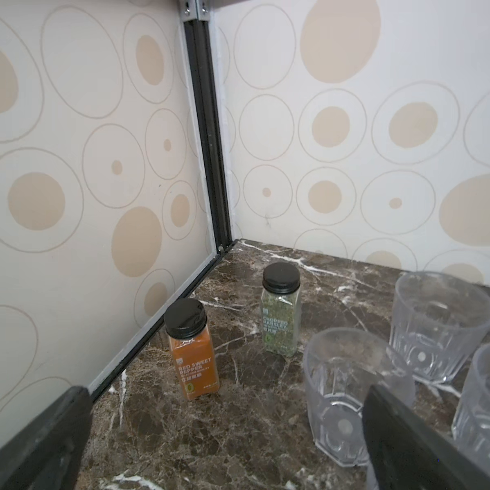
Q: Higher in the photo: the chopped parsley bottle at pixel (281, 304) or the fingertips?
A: the chopped parsley bottle at pixel (281, 304)
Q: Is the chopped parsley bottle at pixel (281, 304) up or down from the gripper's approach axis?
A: down
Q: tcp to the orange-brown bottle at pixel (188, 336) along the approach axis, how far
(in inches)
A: 5.7 inches
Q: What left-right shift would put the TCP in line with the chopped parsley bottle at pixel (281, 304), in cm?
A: right by 6.7 centimetres
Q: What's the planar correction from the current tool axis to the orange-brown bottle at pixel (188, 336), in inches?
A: left by 1.3 inches, down by 4.3 inches
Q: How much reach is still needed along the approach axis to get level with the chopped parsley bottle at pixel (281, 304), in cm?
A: 18.8 centimetres
